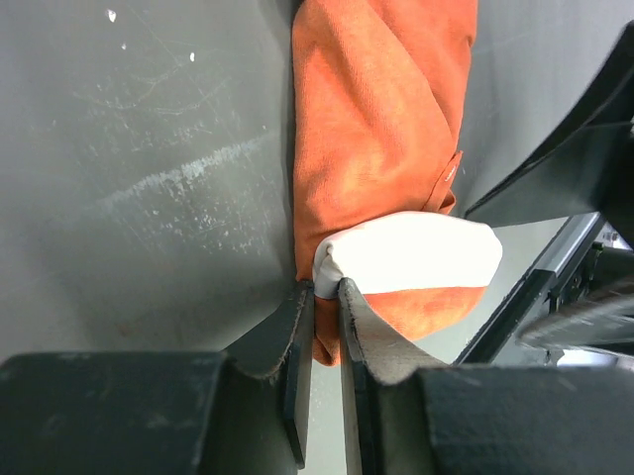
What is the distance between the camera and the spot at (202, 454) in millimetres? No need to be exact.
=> Measured from the camera, the spot at (202, 454) is 33 mm away.
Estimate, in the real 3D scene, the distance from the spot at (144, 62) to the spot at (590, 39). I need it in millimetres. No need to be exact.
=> Between the spot at (144, 62) and the spot at (590, 39), the distance is 392 mm.
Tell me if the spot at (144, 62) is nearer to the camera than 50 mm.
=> no
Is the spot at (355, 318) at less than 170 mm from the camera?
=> yes
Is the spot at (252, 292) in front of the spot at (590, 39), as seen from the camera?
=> yes
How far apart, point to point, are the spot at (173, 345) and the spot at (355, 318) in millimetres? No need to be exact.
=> distance from the spot at (173, 345) to the spot at (355, 318) is roughly 60 mm
